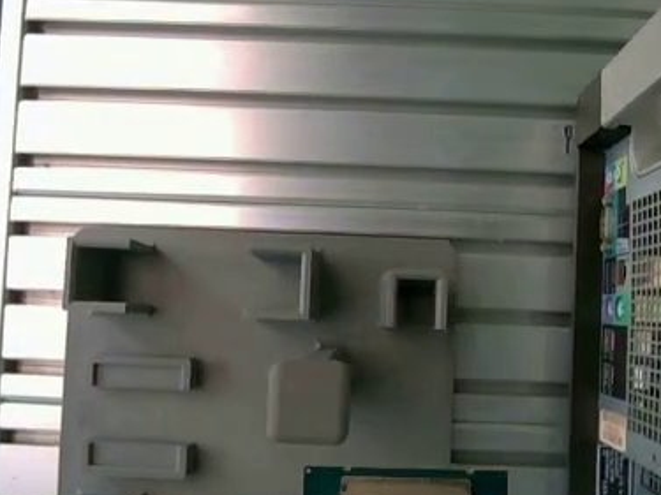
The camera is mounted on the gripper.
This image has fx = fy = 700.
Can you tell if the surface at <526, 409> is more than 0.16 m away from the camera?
yes

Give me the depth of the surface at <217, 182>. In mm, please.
about 409 mm

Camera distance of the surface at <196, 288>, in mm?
about 397 mm

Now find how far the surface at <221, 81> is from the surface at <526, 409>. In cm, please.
about 25.7 cm

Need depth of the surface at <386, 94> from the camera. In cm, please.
about 40.8 cm

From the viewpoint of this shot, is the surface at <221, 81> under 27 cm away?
no

